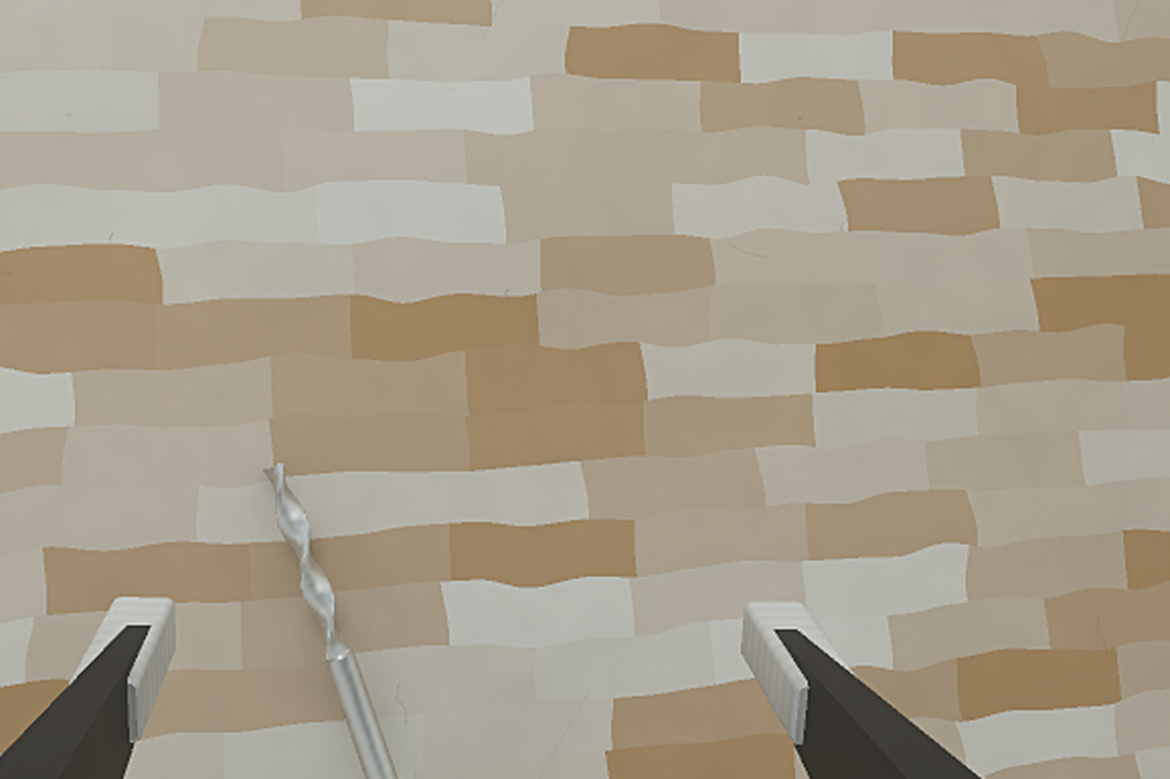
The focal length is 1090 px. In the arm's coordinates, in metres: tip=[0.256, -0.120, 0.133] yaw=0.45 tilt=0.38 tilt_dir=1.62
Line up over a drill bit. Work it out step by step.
Drill bit: at (337, 644)
Going straight down, the gripper lands at: (416, 591)
Error right in the picture ≈ -0.015 m
Error up in the picture ≈ -0.008 m
Picture right, in the arm's axes = (cos(yaw), sin(yaw)) = (cos(0.45), sin(0.45)) = (0.900, 0.435)
Picture up, in the arm's axes = (-sin(yaw), cos(yaw)) = (-0.435, 0.900)
Move = error right × picture right + error up × picture up = -0.015 × (0.900, 0.435) + (-0.008) × (-0.435, 0.900) = (-0.010, -0.014) m
Goal = tip + move = (0.256, -0.120) + (-0.010, -0.014) = (0.246, -0.134) m
Distance to move = √((-0.010)² + (-0.014)²) = 0.017 m
Lined up before the move (within 0.02 m)? 0.017 < 0.02, so yes
